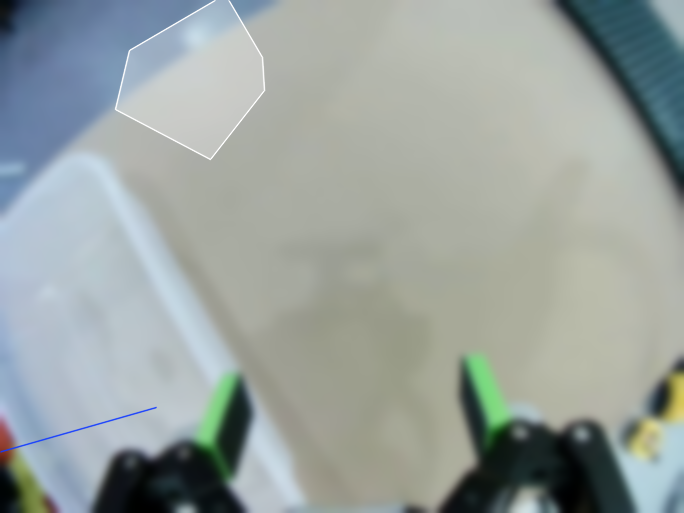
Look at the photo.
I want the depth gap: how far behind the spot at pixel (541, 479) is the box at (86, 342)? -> The gap is 9.2 in.
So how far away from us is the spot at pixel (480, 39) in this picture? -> The camera is 13.6 in from the spot at pixel (480, 39).
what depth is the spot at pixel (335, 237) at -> Roughly 13.2 in.
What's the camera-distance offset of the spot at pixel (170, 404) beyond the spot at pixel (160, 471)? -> 9.1 in more distance.
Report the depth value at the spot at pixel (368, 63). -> 13.5 in, roughly.
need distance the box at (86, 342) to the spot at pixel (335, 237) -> roughly 10.7 in
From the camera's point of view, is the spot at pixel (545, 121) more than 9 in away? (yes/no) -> yes
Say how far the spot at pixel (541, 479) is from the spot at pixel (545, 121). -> That's roughly 14.4 in.
